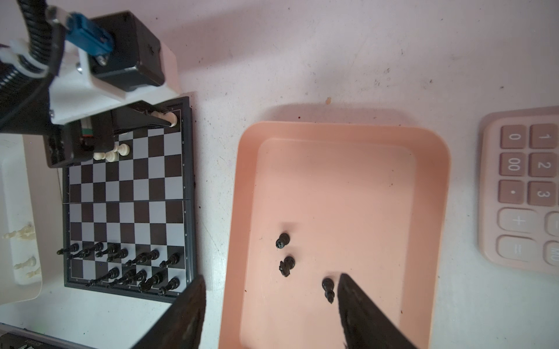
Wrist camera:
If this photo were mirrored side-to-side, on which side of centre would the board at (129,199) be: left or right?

right

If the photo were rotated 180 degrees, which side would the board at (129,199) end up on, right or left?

right

